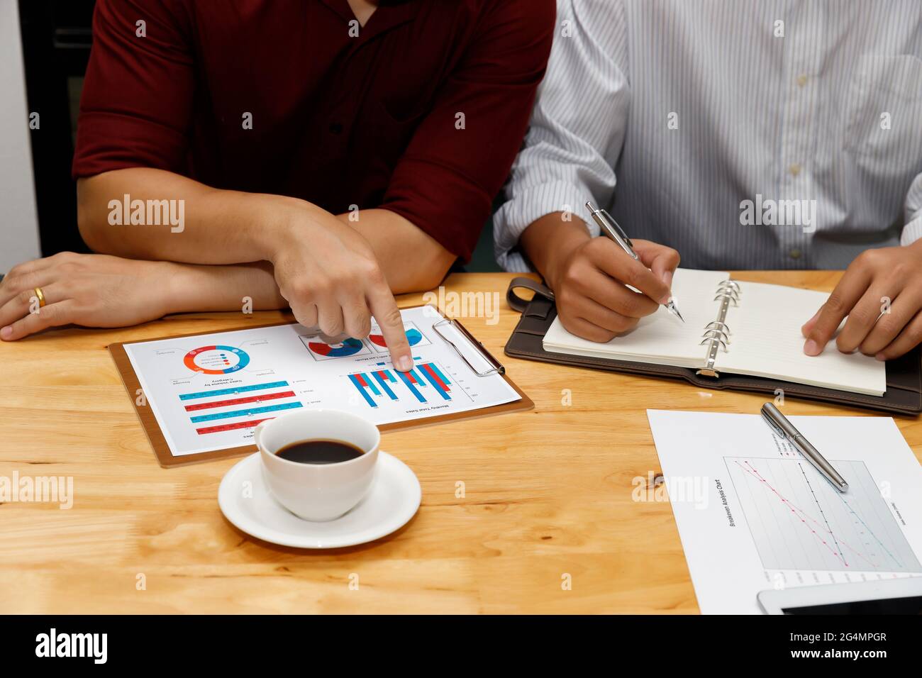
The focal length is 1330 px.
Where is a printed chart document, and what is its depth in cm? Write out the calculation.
Location: (301, 378)
Endpoints: (141, 386), (498, 376)
Apparent span = √((498 − 141)² + (386 − 376)²) = 357 px
Real span ≈ 29.1 cm
Distance from the camera = focal length × real span ÷ apparent span = 1330 × 29.1 ÷ 357 = 108.4 cm
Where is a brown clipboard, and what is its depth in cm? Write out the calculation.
Location: (249, 448)
Endpoints: (135, 404), (518, 389)
Apparent span = √((518 − 135)² + (404 − 389)²) = 383 px
Real span ≈ 29.9 cm
Distance from the camera = focal length × real span ÷ apparent span = 1330 × 29.9 ÷ 383 = 103.8 cm
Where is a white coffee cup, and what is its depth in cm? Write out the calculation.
Location: (318, 478)
Endpoints: (259, 449), (374, 474)
Apparent span = √((374 − 259)² + (474 − 449)²) = 118 px
Real span ≈ 7.9 cm
Distance from the camera = focal length × real span ÷ apparent span = 1330 × 7.9 ÷ 118 = 89.0 cm
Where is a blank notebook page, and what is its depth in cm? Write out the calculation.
Location: (657, 328)
Endpoints: (546, 349), (719, 306)
Apparent span = √((719 − 546)² + (349 − 306)²) = 178 px
Real span ≈ 15.7 cm
Distance from the camera = focal length × real span ÷ apparent span = 1330 × 15.7 ÷ 178 = 117.3 cm
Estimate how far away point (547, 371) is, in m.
1.141
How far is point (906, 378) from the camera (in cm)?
113.3
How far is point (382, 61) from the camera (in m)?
1.339
